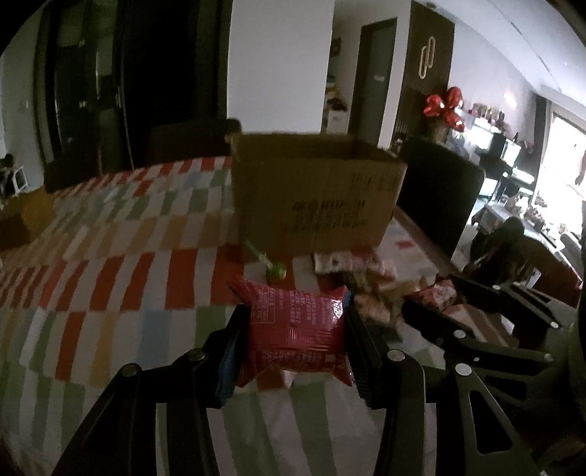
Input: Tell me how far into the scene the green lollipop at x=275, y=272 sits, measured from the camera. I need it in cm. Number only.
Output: 29.7
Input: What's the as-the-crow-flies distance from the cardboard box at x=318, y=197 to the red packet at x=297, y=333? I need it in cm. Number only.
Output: 21.9
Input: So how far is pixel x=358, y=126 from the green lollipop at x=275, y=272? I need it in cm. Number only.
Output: 356.1
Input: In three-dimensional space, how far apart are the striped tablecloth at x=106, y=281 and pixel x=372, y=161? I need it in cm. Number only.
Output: 41.6
